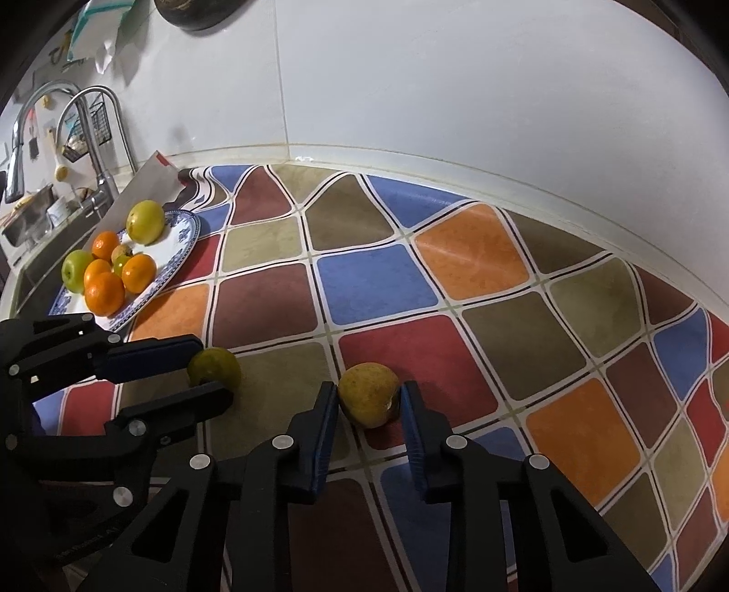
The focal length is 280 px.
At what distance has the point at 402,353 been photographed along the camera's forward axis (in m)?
0.15

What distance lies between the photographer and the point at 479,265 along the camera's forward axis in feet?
0.62

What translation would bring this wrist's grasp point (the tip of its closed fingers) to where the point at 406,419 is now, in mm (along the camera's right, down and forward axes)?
(13, 3, -28)

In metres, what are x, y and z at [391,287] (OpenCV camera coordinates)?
(0.015, -0.018, 0.183)

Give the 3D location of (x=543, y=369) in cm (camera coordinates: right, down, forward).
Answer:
(10.1, 3.2, 13.8)

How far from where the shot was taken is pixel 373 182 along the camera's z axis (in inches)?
7.95

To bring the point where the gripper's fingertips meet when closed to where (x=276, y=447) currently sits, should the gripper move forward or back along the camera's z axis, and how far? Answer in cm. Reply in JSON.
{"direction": "back", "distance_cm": 5.5}

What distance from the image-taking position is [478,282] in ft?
0.60

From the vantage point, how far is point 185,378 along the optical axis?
137 mm

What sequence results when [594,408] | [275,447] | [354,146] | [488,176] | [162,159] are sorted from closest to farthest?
[275,447] < [594,408] < [488,176] < [354,146] < [162,159]

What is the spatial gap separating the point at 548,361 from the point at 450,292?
7.8 cm

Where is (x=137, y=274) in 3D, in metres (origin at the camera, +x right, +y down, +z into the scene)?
(-0.190, -0.032, 0.172)

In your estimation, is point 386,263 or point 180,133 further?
point 180,133

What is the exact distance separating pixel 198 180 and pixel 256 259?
0.699 feet

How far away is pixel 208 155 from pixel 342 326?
0.34 meters

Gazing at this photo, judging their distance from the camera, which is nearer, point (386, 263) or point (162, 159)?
point (386, 263)

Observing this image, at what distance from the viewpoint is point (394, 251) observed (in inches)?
8.19

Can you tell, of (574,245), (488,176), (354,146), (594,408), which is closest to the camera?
(594,408)

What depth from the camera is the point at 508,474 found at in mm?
64

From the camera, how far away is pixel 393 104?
174 mm

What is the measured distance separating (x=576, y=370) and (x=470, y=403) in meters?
0.08

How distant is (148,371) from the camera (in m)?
0.10

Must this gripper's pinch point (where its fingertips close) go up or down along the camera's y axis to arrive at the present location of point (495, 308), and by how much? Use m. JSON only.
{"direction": "up", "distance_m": 0.040}

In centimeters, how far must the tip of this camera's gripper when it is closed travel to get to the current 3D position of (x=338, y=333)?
4.3

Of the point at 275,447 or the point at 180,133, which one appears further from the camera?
the point at 180,133

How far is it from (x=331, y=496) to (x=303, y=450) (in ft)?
0.14

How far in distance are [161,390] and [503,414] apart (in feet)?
0.63
